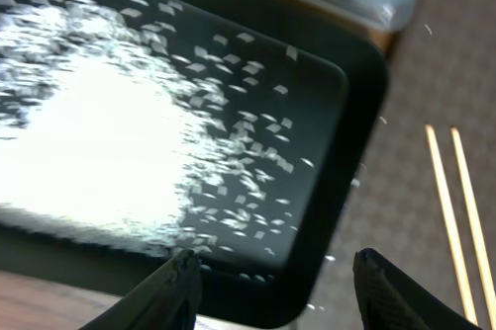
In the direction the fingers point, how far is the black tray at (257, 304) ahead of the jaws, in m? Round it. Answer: 0.08
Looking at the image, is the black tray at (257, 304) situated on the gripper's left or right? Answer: left
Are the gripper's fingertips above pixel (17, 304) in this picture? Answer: yes
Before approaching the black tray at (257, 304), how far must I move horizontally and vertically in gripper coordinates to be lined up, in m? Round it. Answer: left: 0.01 / down: 0.12
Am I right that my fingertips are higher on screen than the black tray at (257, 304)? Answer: yes
